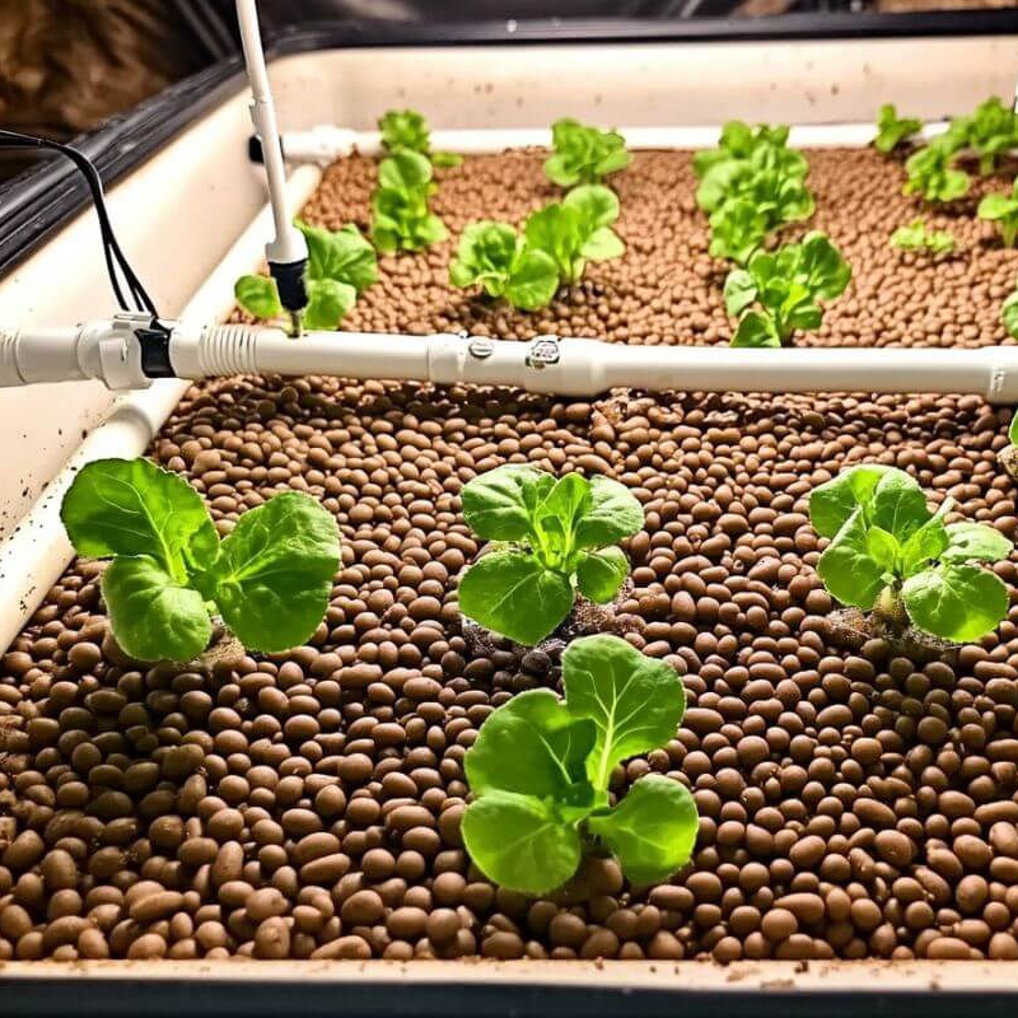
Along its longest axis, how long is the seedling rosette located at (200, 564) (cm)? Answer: 10.7 cm
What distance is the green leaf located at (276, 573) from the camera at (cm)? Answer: 48.8 cm
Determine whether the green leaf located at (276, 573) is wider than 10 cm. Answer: Nope
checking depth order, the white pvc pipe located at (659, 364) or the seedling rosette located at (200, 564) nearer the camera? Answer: The seedling rosette
